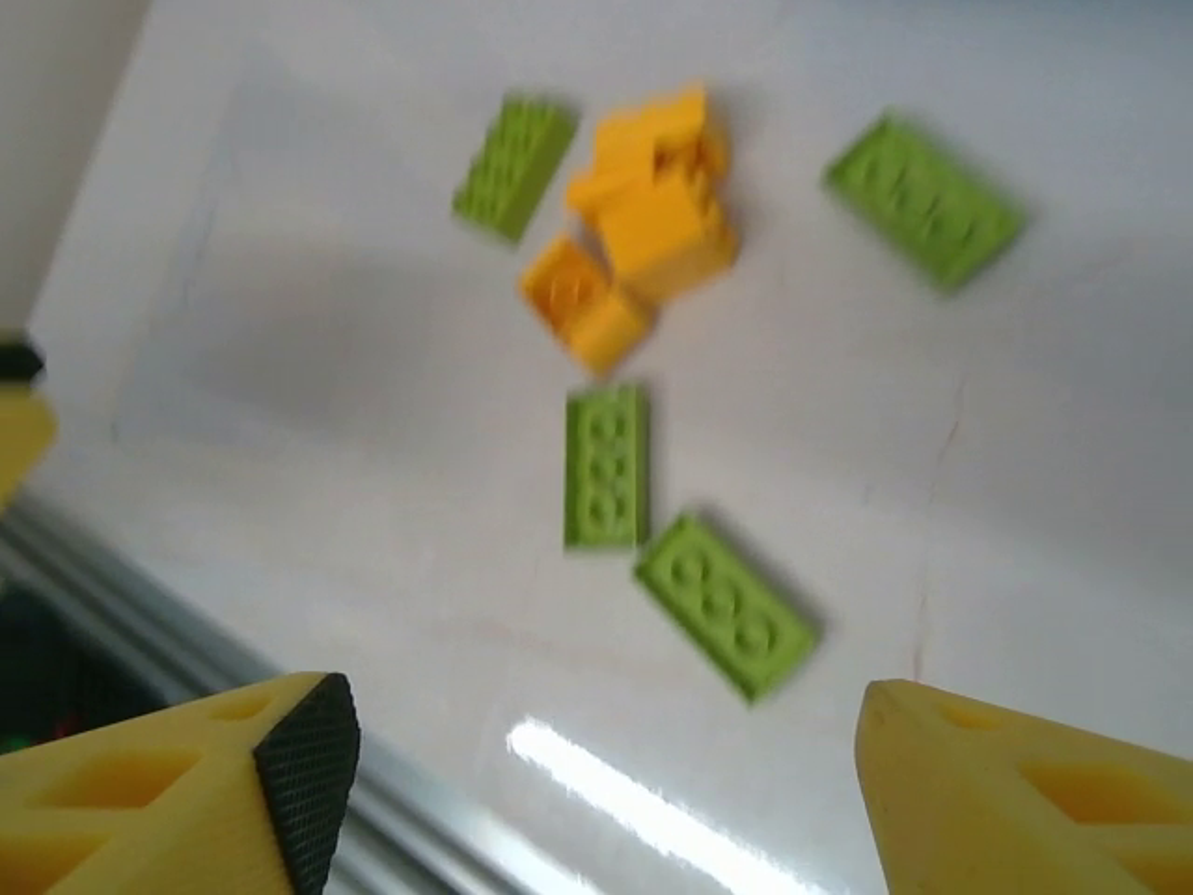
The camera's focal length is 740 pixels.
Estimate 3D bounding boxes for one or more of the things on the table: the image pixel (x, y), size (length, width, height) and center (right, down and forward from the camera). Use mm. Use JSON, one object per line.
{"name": "green toy brick", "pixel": [528, 140], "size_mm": [63, 32, 22], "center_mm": [-36, -128, 338]}

